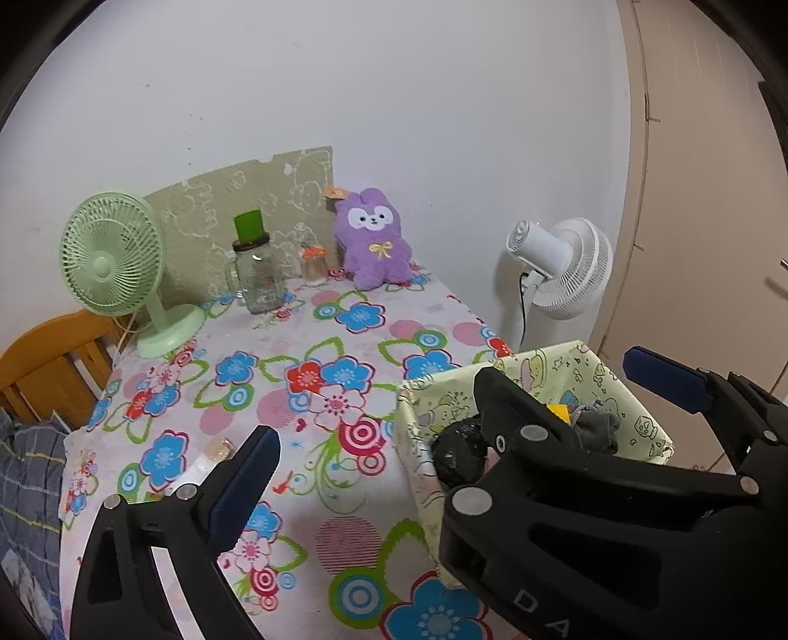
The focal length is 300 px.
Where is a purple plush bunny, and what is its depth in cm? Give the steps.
Location: (368, 232)
Edges: (344, 247), (400, 230)
Apparent size = sqrt((400 - 344)**2 + (247 - 230)**2) = 59 px
Real size ~ 11.5 cm
Depth = focal length * real size / apparent size = 300 * 11.5 / 59 = 58.5 cm
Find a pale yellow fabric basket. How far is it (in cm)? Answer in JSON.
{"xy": [562, 374], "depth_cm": 27.9}
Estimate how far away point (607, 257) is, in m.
0.57
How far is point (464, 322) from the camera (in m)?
0.47
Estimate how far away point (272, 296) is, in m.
0.52
